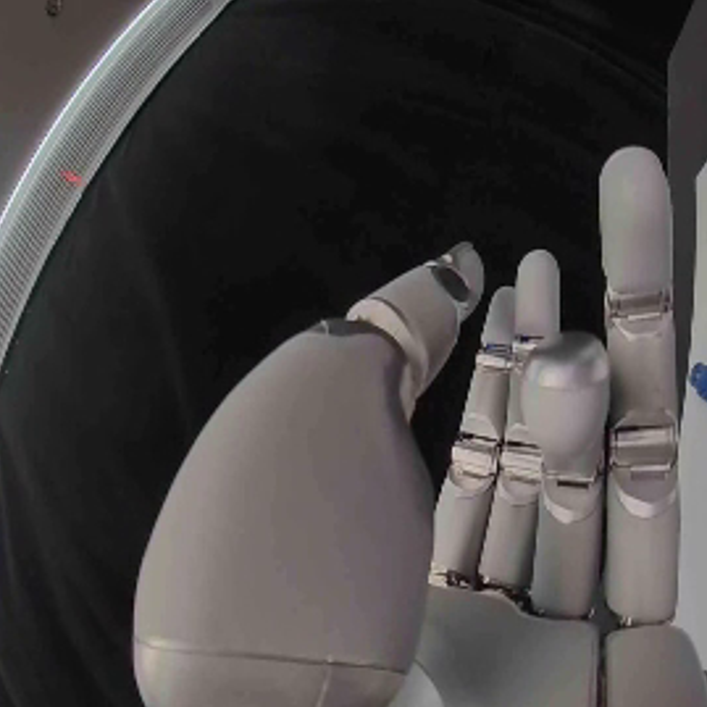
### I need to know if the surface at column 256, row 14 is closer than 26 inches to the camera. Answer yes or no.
No.

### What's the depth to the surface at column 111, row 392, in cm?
77.7 centimetres.

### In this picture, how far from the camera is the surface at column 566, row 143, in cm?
64.5 centimetres.

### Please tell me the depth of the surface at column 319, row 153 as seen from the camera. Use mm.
794 millimetres.

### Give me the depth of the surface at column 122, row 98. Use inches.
44.7 inches.

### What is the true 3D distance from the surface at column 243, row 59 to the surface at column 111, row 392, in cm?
92.8 centimetres.

